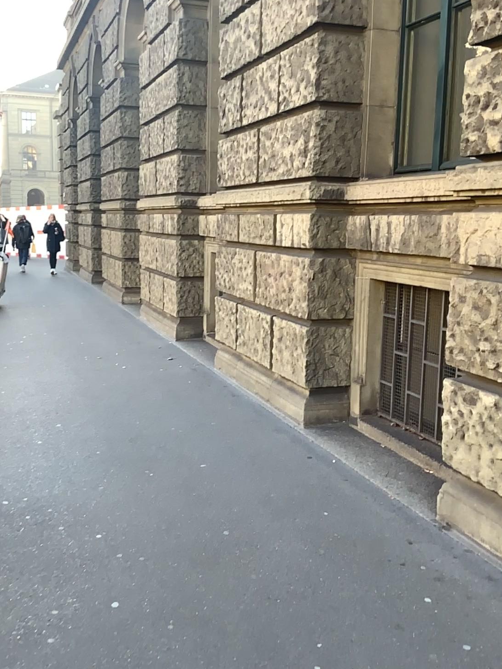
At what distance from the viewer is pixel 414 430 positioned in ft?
16.1

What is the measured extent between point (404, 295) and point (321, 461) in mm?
1218

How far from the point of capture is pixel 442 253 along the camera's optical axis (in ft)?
13.1

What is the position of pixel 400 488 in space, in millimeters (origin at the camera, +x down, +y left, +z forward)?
(881, -855, 4233)

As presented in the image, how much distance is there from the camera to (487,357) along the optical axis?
11.2ft

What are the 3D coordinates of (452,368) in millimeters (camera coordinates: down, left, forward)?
(167, -1009, 3703)

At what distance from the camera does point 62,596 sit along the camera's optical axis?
115 inches

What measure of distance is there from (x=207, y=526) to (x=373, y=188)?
2455 millimetres

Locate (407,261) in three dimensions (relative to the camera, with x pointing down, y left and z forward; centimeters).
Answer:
(-45, -97, 454)

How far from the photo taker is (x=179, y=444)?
495 centimetres

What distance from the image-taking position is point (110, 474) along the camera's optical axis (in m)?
4.30

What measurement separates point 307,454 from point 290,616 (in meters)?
2.11

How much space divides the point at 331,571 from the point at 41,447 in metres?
2.30

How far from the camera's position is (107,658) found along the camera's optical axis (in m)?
2.51

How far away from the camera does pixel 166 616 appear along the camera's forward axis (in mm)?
2787

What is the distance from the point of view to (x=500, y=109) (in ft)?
10.5
